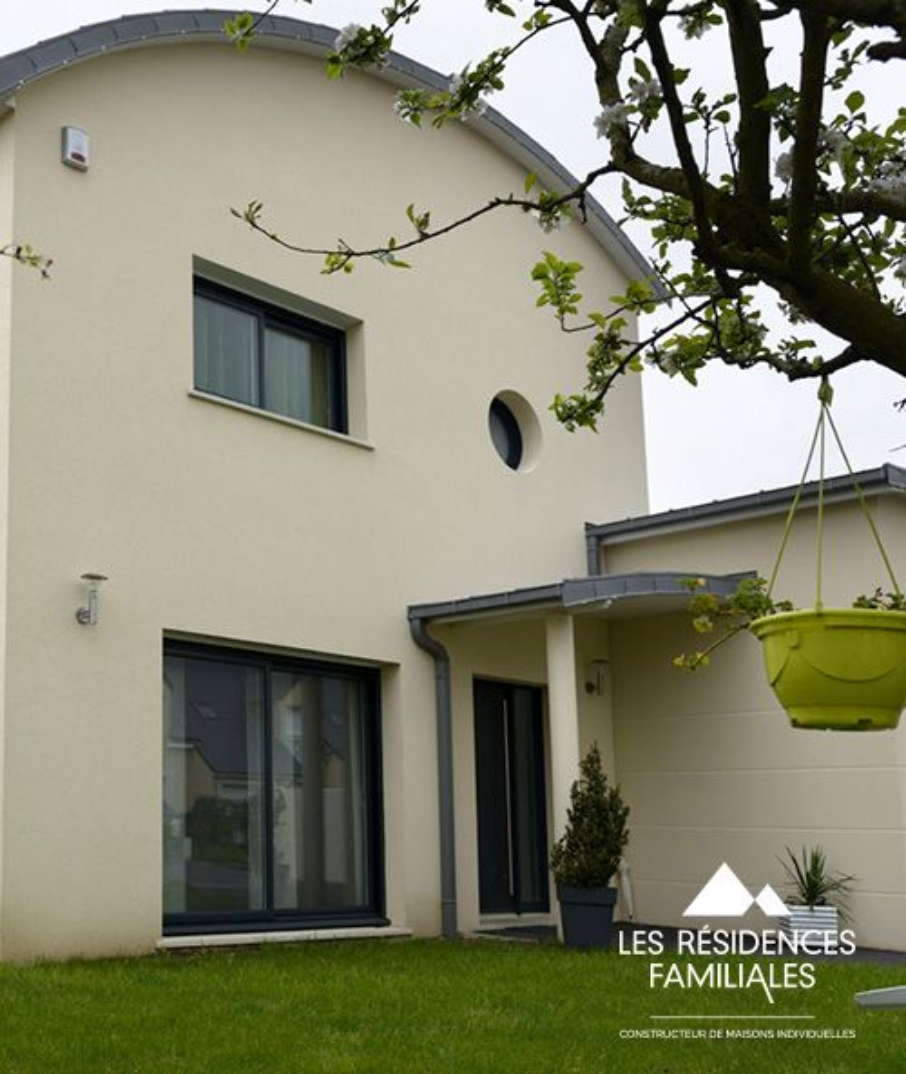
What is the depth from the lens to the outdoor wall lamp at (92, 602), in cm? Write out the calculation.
Edge pixels: (94, 572), (87, 626)
Physical size across the view ≈ 33.6 cm
Size in pixels = √((94 − 87)² + (626 − 572)²) = 54 px
Focal length ≈ 1490 px
Distance = focal length × physical size / size in pixels = 1490 × 33.6 / 54 = 927.1 cm
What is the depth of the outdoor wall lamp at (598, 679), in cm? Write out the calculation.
Edge pixels: (600, 658), (594, 696)
Physical size across the view ≈ 33.3 cm
Size in pixels = √((600 − 594)² + (696 − 658)²) = 38 px
Distance = focal length × physical size / size in pixels = 1490 × 33.3 / 38 = 1305.7 cm
